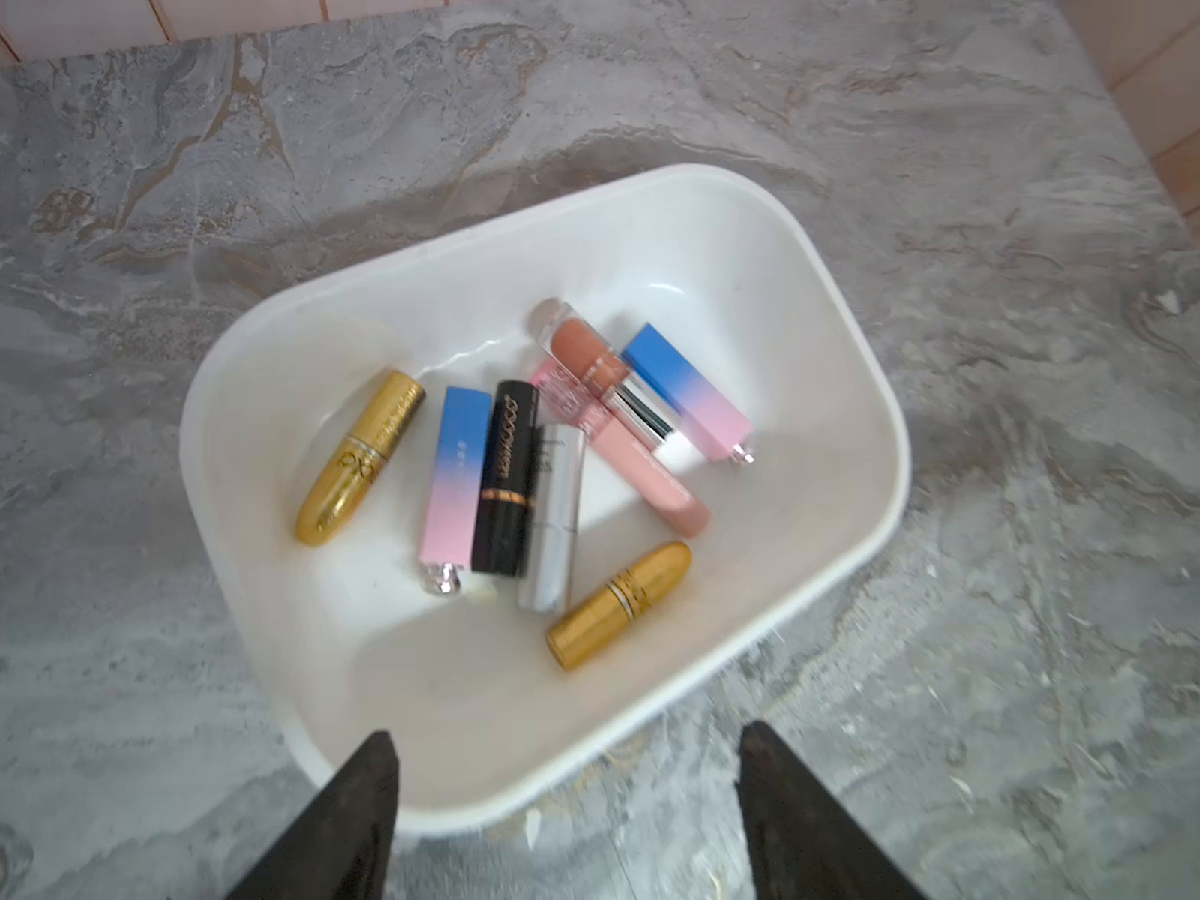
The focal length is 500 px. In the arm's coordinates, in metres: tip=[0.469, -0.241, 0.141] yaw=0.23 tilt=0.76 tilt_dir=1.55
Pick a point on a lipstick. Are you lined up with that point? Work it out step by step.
Lipstick: at (635, 463)
Where the gripper would land if lowered straight down: (503, 668)
Offset right in the picture ≈ 0.056 m
Offset up in the picture ≈ 0.082 m
Picture right, in the arm's axes = (cos(yaw), sin(yaw)) = (cos(0.23), sin(0.23)) = (0.974, 0.228)
Picture up, in the arm's axes = (-sin(yaw), cos(yaw)) = (-0.228, 0.974)
Move = offset right · picture right + offset up · picture up = 0.056 · (0.974, 0.228) + 0.082 · (-0.228, 0.974) = (0.036, 0.093) m
Target = tip + move = (0.469, -0.241) + (0.036, 0.093) = (0.505, -0.148) m
Distance to move = √(0.036² + 0.093²) = 0.100 m
Lined up (within 0.02 m)? 0.100 ≥ 0.02, so no
